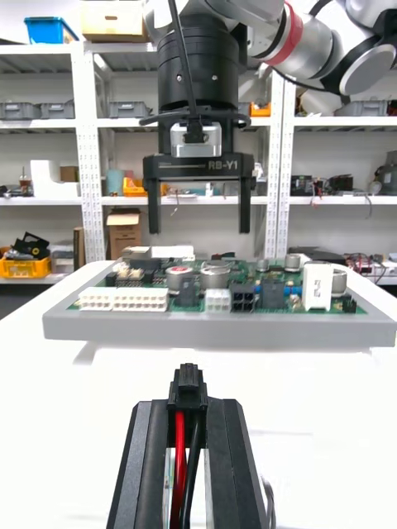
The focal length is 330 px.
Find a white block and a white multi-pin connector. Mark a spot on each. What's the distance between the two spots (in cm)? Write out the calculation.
White block: pixel (318, 282), depth ≈ 19.0 cm
White multi-pin connector: pixel (219, 302), depth ≈ 19.2 cm
Gap in the image plane ≈ 5.9 cm
Depth gap = 19.2 − 19.0 = 0.2 cm
Total distance = √(gap in the image plane² + depth gap²) = √(5.9² + 0.2²) = 5.9 cm
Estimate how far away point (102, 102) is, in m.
2.593
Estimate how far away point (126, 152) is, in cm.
281.3
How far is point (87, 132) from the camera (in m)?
2.370
